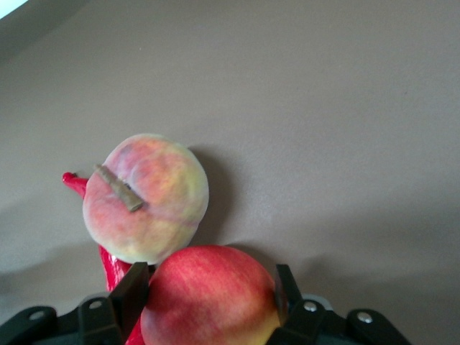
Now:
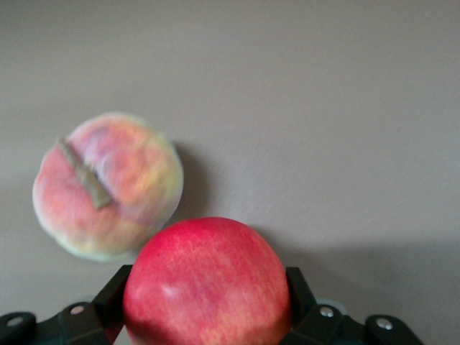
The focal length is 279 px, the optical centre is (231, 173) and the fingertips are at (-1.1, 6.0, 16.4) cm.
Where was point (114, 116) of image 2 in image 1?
[136, 136]
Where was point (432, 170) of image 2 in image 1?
[447, 126]
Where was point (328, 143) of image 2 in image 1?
[339, 122]
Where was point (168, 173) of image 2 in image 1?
[188, 172]
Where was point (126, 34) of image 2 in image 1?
[130, 62]
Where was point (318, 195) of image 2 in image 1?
[340, 173]
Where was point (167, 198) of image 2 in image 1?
[192, 195]
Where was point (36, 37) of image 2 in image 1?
[55, 82]
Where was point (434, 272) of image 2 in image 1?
out of view
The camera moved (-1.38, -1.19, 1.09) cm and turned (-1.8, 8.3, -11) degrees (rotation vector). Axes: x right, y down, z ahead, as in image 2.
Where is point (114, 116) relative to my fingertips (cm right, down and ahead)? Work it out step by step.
Same point in image 1: (136, 136)
Lens distortion: small
Corrected for the turn = (136, 136) rotated by (1.8, -8.3, 11) degrees = (98, 102)
Shift in x = 98 - 114 = -16 px
Pixels from centre = 98 - 231 = -133 px
Depth = (focal length * move right - pixels from centre * move ahead) / shift = (279 * (-1.38) - (-133) * 1.09) / (-16) = (-385.02 - (-144.97)) / (-16) = -240.05 / (-16) = 15.0 cm
Right of the camera = (x - centre x) * depth / focal length = (114 - 231) * 15.0 / 279 = -6.3 cm
Down from the camera = (y - centre y) * depth / focal length = (116 - 173) * 15.0 / 279 = -3.1 cm
Offset = (right, down, depth) - fingertips = (-6.3, -3.1, 15.0) - (-1.1, 6.0, 16.4) = (-5.2, -9.1, -1.4) cm
Is that point where the fingertips would close? no
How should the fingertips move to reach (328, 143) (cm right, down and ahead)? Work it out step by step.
Same point in image 1: (339, 122)
Lens distortion: small
Corrected for the turn = (339, 122) rotated by (1.8, -8.3, 11) degrees = (303, 132)
Shift in x = 303 - 328 = -25 px
Pixels from centre = 303 - 231 = 72 px
Depth = (focal length * move right - pixels from centre * move ahead) / shift = (279 * (-1.38) - 72 * 1.09) / (-25) = (-385.02 - 78.48) / (-25) = -463.5 / (-25) = 18.5 cm
Right of the camera = (x - centre x) * depth / focal length = (328 - 231) * 18.5 / 279 = 6.4 cm
Down from the camera = (y - centre y) * depth / focal length = (143 - 173) * 18.5 / 279 = -2.0 cm
Offset = (right, down, depth) - fingertips = (6.4, -2.0, 18.5) - (-1.1, 6.0, 16.4) = (7.5, -8.0, 2.1) cm
Is that point where the fingertips would close? no
